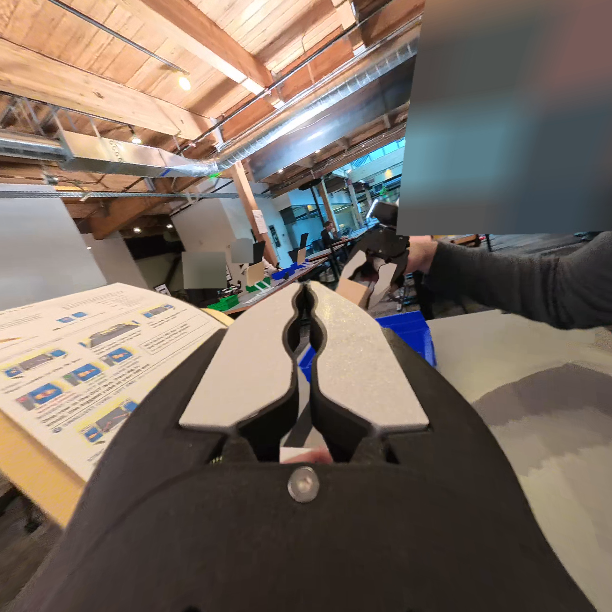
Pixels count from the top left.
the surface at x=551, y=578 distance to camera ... 0.041 meters
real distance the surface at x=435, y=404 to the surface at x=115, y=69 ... 4.270 meters
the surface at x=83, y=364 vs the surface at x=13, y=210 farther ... the surface at x=13, y=210
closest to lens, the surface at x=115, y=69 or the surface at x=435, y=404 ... the surface at x=435, y=404
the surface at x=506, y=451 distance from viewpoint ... 0.366 meters
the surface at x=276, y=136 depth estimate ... 3.807 meters
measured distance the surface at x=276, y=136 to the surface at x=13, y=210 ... 3.629 meters
